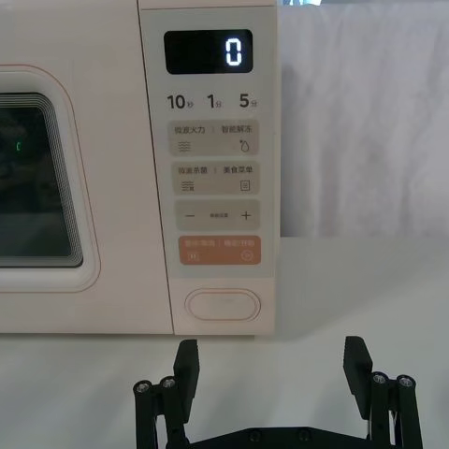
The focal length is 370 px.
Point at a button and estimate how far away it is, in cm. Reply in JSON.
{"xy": [208, 304], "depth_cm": 28.2}
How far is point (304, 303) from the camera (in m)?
0.357
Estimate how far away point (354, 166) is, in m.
0.558
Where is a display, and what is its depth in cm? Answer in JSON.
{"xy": [205, 50], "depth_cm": 21.7}
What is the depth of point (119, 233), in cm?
26.3
